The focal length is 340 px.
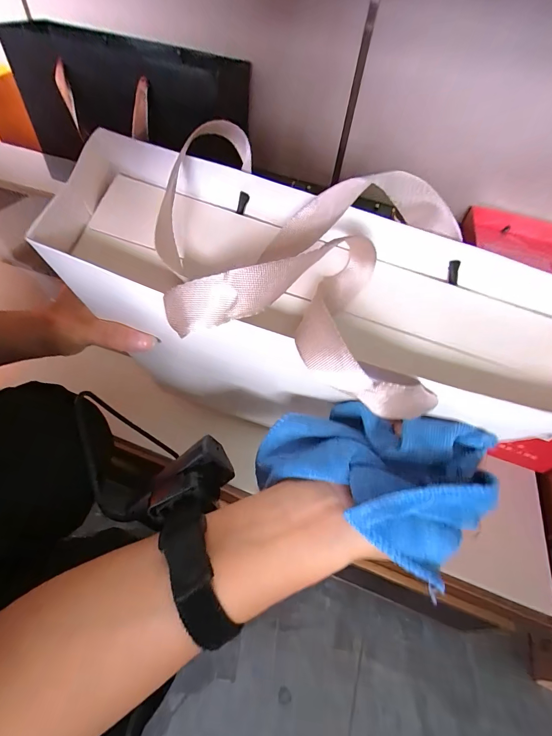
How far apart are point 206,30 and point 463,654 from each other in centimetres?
84.8

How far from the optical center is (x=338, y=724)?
450mm

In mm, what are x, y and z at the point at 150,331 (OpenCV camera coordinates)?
(-87, -25, 236)

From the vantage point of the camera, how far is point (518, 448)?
44.1 cm

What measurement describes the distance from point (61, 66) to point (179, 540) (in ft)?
1.816

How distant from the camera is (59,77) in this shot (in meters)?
0.418

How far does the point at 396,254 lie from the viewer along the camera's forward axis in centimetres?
20.3

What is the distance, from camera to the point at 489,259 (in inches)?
7.56

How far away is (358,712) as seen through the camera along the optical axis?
1.503 ft

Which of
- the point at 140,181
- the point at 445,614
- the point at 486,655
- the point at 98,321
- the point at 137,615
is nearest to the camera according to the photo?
the point at 137,615

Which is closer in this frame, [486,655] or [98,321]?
[98,321]

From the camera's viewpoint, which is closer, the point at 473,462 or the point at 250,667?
the point at 473,462

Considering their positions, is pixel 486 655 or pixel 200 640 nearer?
pixel 200 640

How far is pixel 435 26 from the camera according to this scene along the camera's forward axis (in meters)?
0.336

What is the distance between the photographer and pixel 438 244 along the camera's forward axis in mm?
191

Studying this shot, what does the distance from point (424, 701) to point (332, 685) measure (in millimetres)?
126

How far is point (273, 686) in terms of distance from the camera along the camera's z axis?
0.470 m

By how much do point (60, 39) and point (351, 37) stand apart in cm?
36.1

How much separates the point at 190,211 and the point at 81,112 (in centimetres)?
37.8

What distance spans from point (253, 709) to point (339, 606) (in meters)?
0.172

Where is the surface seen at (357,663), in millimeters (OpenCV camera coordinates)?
(118, 427, 489)

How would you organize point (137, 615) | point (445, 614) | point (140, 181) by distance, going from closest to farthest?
point (137, 615) < point (140, 181) < point (445, 614)

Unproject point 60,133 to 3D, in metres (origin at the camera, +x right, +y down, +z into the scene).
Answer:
(-0.297, -0.323, 0.466)
